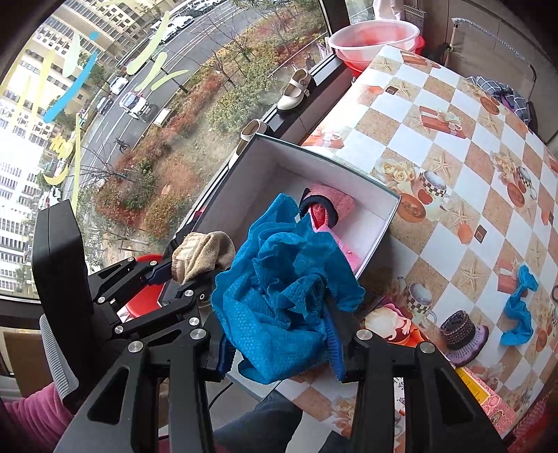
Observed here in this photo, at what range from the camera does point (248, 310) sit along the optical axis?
3.50 inches

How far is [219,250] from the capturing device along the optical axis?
6.97 inches

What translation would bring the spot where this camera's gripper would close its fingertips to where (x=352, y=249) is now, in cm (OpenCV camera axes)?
(10.0, -2.1, 16.4)

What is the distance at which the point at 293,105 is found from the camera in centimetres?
76.8

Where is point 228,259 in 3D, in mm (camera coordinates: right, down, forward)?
(-46, 19, 183)

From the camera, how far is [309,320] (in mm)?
93

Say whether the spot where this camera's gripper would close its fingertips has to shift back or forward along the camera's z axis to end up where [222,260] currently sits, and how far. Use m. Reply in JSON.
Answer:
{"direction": "forward", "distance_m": 0.050}

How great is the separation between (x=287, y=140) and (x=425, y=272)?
2.746 feet

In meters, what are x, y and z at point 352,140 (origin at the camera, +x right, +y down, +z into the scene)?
(0.119, -0.163, 0.322)

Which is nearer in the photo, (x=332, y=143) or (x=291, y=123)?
(x=332, y=143)

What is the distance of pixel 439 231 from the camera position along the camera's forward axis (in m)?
0.254

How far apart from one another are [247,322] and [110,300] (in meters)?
0.132

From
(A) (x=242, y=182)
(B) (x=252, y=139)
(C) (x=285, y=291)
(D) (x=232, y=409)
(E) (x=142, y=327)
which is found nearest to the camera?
(C) (x=285, y=291)

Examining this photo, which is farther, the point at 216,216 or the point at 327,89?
the point at 327,89

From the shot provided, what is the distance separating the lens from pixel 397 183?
28.8 cm

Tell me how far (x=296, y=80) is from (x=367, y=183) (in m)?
0.795

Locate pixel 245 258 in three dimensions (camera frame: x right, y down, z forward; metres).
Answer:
(-0.018, 0.010, 0.107)

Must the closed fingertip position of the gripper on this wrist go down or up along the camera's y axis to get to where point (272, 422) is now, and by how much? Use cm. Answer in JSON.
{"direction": "down", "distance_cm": 34.7}

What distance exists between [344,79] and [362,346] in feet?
4.036

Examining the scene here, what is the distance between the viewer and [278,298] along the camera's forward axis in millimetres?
92

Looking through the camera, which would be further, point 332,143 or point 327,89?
point 327,89

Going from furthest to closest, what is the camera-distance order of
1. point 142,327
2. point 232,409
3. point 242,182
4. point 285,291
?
1. point 232,409
2. point 242,182
3. point 142,327
4. point 285,291

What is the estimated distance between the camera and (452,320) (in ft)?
0.690

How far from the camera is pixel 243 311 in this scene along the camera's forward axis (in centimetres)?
8.8

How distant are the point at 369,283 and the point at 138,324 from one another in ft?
0.904

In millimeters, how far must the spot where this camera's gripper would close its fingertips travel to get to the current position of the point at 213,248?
76

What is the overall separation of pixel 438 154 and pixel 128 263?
1.466 ft
